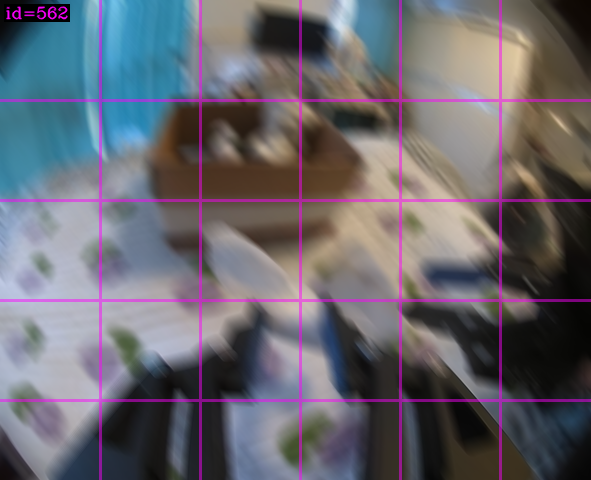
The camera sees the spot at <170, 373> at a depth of 6 cm.
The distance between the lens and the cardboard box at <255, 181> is 19 cm.
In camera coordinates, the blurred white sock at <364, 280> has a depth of 18 cm.
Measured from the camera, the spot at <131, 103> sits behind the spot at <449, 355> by 112 cm.
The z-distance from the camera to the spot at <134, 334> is 16 cm.
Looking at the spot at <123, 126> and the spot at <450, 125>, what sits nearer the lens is the spot at <123, 126>.
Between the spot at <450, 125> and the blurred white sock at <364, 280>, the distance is 241 cm.
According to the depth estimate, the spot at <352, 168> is 22 cm from the camera.
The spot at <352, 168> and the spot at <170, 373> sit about 23 cm from each other.
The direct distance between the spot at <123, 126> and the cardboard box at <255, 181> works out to 219 cm.
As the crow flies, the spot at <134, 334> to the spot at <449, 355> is 31 cm.
